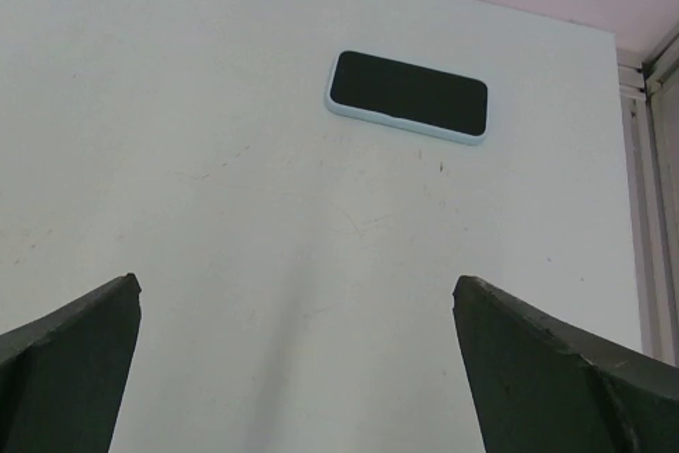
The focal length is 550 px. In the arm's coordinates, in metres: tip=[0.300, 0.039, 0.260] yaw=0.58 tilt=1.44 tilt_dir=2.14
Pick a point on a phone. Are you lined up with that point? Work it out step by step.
Phone: at (372, 89)
Where the gripper would land if it went straight down: (267, 445)
Offset right in the image ≈ 0.086 m
Offset up in the image ≈ 0.302 m
Image right, in the arm's axes = (cos(yaw), sin(yaw)) = (cos(0.58), sin(0.58)) = (0.836, 0.548)
Image up, in the arm's axes = (-sin(yaw), cos(yaw)) = (-0.548, 0.836)
Move = offset right × image right + offset up × image up = 0.086 × (0.836, 0.548) + 0.302 × (-0.548, 0.836) = (-0.094, 0.300) m
Target = tip + move = (0.300, 0.039) + (-0.094, 0.300) = (0.206, 0.339) m
Length of the move = √((-0.094)² + 0.300²) = 0.314 m
Lined up (within 0.02 m)? 0.314 ≥ 0.02, so no
